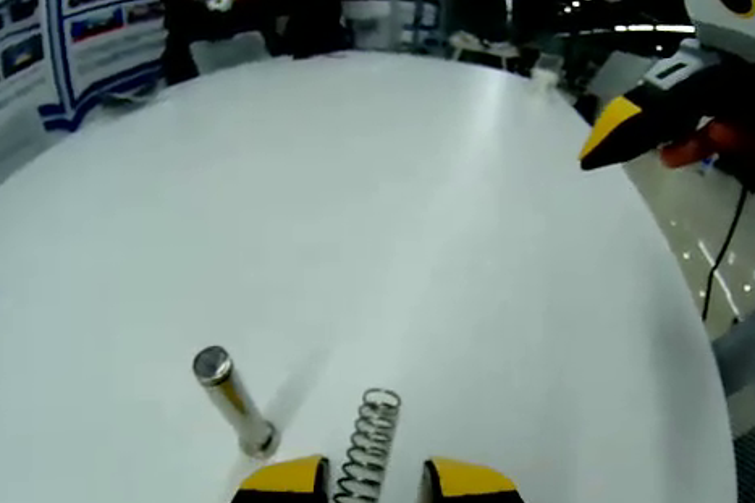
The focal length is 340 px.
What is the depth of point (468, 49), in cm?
397.2
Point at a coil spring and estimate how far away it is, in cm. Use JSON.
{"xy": [359, 484], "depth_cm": 11.5}
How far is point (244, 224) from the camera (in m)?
0.23
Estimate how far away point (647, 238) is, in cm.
25.2
